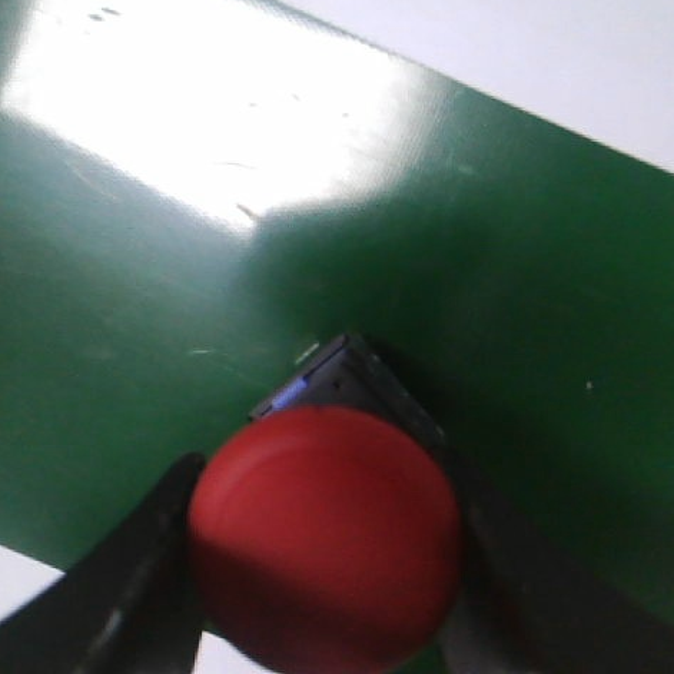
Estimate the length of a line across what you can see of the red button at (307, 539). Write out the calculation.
Actual size ≈ 3.5 cm
Edge pixels: (191, 539), (461, 539)
Size in pixels = 461 − 191 = 270 px
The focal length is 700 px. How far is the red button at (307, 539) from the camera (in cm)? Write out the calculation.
Depth = focal length × actual size / size in pixels = 700 × 3.5 / 270 = 9.1 cm
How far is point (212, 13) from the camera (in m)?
0.162
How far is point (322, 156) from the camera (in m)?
0.166
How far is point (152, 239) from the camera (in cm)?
16.9
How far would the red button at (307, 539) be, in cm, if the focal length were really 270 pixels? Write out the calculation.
Depth = focal length × actual size / size in pixels = 270 × 3.5 / 270 = 3.5 cm
